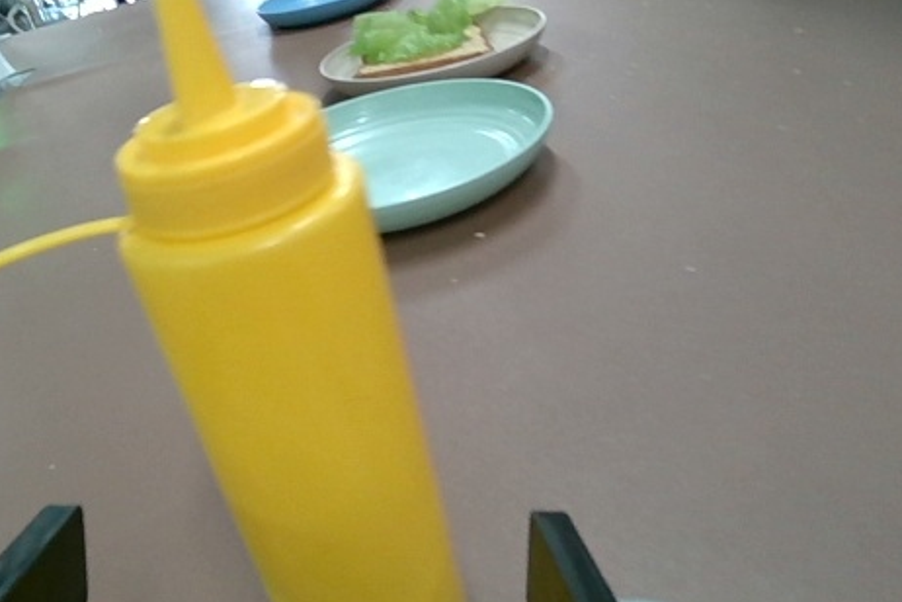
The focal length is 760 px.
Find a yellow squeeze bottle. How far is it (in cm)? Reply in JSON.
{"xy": [248, 243], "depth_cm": 12.3}
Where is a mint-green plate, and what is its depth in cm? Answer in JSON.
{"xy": [434, 145], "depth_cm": 49.1}
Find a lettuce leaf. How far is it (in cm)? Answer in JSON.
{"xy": [387, 34], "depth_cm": 65.7}
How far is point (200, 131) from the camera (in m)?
0.123
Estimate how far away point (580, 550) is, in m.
0.129
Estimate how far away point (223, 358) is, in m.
0.131
